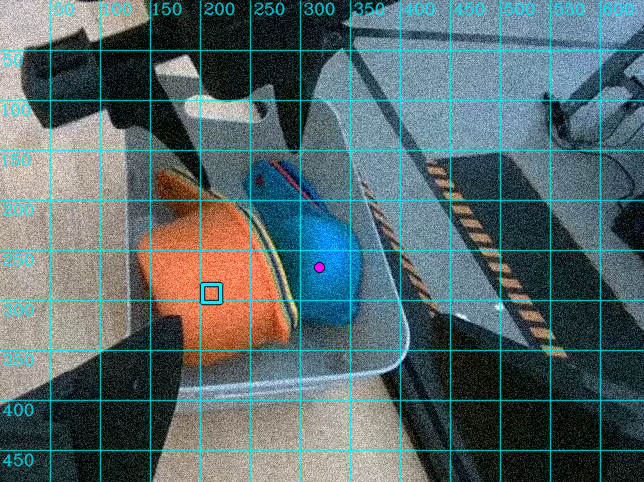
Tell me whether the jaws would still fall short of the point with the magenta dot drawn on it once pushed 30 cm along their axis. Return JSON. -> {"result": false}
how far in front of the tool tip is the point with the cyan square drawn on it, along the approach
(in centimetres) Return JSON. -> {"result_cm": 11.4}
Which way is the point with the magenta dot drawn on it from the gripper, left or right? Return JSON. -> {"result": "right"}
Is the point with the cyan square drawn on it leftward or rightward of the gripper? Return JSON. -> {"result": "left"}
